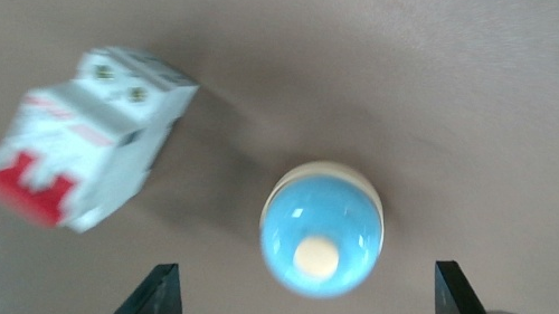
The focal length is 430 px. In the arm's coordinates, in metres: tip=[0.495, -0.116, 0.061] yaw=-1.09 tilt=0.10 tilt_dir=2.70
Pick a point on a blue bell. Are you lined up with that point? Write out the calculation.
Blue bell: at (320, 229)
Spot straight below the gripper: (315, 235)
Gap right in the image ≈ 0.002 m
Gap up in the image ≈ 0.002 m
Image right, in the arm's axes = (cos(yaw), sin(yaw)) = (cos(-1.09), sin(-1.09)) = (0.462, -0.887)
Image up, in the arm's axes = (-sin(yaw), cos(yaw)) = (0.887, 0.462)
Move = gap right × image right + gap up × image up = 0.002 × (0.462, -0.887) + 0.002 × (0.887, 0.462) = (0.003, -0.001) m
Goal = tip + move = (0.495, -0.116) + (0.003, -0.001) = (0.498, -0.117) m
Length of the move = √(0.003² + (-0.001)²) = 0.003 m
Lined up (within 0.02 m)? 0.003 < 0.02, so yes
